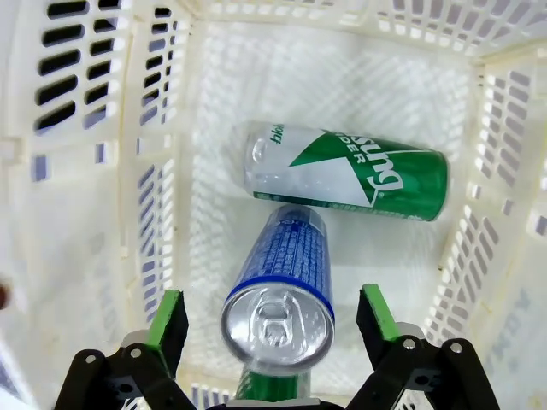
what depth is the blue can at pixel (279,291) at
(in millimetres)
The blue can at pixel (279,291) appears at a camera distance of 125 mm.
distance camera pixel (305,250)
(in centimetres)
Along the camera's viewing axis, pixel (305,250) is 15.8 cm out.
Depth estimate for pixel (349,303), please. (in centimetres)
Pixel (349,303) sits 26.7 cm from the camera.
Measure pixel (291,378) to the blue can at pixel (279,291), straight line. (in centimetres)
A straight line from pixel (291,378) to the blue can at pixel (279,291) would be 9.2 cm long.
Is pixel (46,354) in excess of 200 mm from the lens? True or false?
False
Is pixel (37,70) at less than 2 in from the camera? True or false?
False
